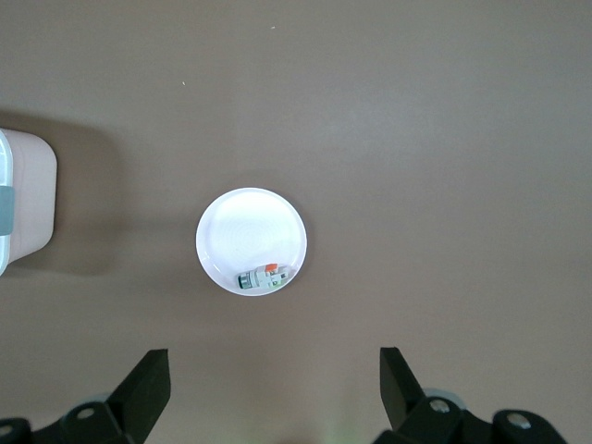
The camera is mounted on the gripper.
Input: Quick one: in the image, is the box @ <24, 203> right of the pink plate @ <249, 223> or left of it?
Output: Left
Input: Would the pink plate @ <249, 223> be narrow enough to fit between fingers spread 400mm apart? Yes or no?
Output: Yes
